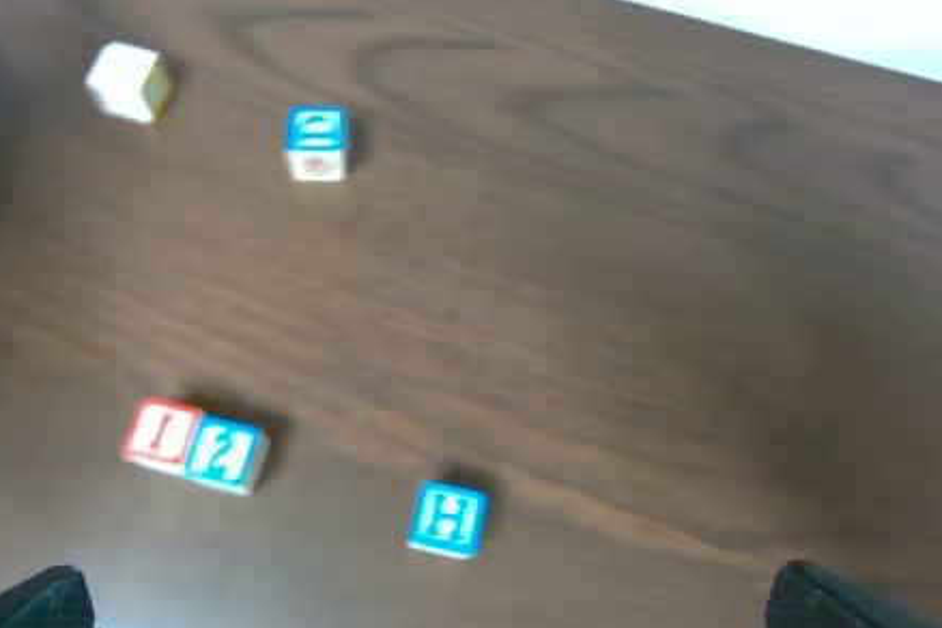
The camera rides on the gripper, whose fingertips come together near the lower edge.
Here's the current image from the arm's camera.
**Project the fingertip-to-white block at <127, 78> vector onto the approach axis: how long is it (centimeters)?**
35.7 centimetres

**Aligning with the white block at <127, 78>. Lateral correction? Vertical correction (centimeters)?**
left by 17.0 centimetres and up by 5.5 centimetres

